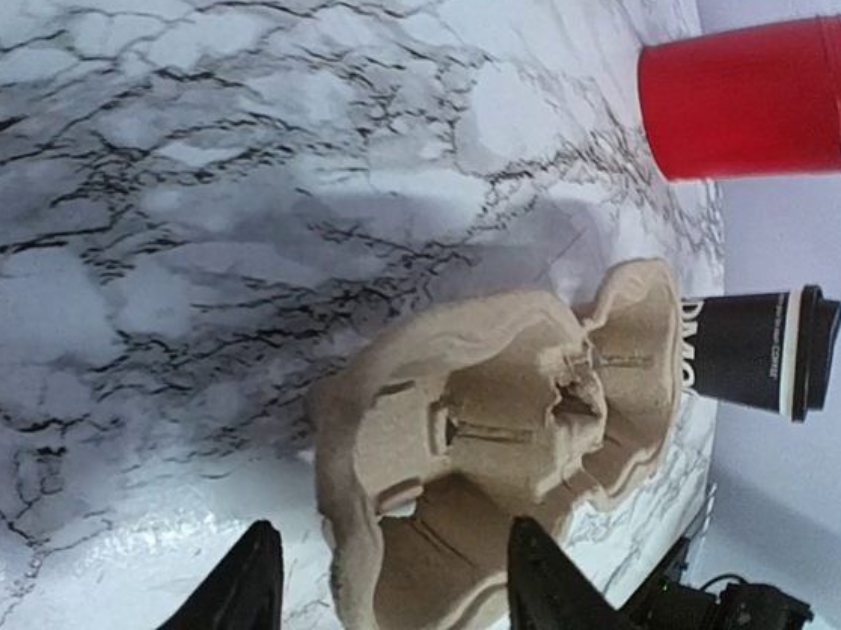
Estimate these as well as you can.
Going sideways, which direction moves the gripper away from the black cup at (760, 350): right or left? Left
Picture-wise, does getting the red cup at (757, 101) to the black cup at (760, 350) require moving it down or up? Down
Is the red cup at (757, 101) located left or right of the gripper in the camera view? Right
